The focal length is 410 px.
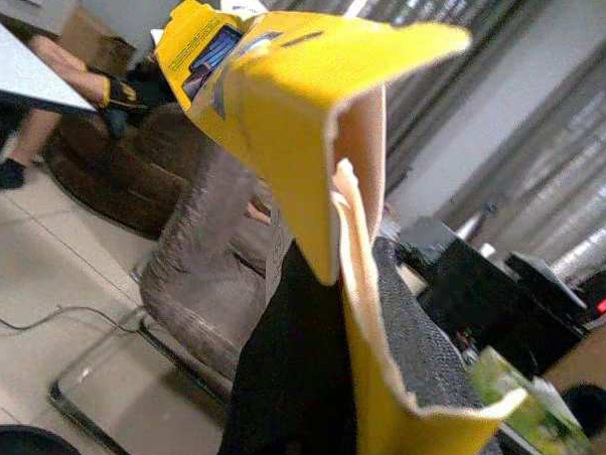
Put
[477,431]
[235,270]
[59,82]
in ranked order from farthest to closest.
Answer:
1. [235,270]
2. [59,82]
3. [477,431]

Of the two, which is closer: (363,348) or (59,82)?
(363,348)

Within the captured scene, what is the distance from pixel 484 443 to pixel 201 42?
15.0 centimetres

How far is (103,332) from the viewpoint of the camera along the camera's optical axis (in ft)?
3.898

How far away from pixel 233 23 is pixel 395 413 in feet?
0.434

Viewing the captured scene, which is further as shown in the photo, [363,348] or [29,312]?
[29,312]

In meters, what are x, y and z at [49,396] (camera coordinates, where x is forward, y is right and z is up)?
(0.945, -0.587, -0.391)

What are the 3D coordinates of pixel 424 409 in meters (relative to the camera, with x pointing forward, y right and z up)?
(0.061, 0.018, -0.027)

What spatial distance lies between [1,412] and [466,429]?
1098 mm

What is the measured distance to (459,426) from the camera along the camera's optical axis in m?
0.059

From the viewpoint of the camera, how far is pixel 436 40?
0.238 feet

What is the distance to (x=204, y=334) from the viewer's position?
0.842 m

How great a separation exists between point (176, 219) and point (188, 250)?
6.8cm

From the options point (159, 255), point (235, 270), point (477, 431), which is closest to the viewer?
point (477, 431)

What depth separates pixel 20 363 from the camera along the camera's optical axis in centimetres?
95.9

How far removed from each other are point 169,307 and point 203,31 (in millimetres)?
758

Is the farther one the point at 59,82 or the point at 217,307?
the point at 217,307

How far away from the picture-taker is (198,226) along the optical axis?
83.7 cm

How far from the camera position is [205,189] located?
817 millimetres

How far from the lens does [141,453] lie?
0.985 metres

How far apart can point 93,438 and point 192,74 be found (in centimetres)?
105.5

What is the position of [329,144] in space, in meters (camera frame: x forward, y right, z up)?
(0.072, 0.005, 0.015)

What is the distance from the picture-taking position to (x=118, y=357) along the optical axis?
3.803 ft
